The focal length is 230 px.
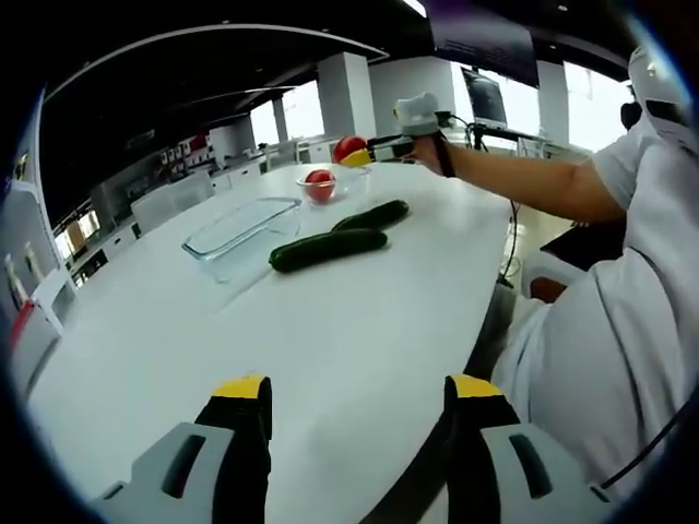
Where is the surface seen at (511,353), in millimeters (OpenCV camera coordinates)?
(179, 102, 209)

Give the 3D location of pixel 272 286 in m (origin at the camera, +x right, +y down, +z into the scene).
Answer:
(-0.105, 0.027, 0.274)

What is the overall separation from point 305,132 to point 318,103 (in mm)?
894

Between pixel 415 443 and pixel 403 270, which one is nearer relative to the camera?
pixel 415 443

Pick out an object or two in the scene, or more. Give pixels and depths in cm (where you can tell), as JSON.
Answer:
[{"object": "table", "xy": [328, 349], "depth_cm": 18.8}, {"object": "rectangular glass dish", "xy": [243, 227]}, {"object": "round glass bowl", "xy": [345, 192]}]

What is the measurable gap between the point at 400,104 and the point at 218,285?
1.344 feet

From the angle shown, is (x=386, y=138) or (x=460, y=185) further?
(x=460, y=185)

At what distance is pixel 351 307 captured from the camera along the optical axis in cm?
22.8

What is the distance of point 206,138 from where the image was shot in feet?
15.566

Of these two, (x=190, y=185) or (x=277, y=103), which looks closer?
(x=190, y=185)

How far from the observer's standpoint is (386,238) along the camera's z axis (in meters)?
0.311

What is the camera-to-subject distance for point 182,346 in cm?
19.7

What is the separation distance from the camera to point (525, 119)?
97.97 inches

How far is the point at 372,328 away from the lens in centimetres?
20.3

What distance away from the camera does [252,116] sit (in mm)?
5399

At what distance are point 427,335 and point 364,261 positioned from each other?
13.5 centimetres

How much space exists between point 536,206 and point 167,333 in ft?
1.984

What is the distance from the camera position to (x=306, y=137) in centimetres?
516.4
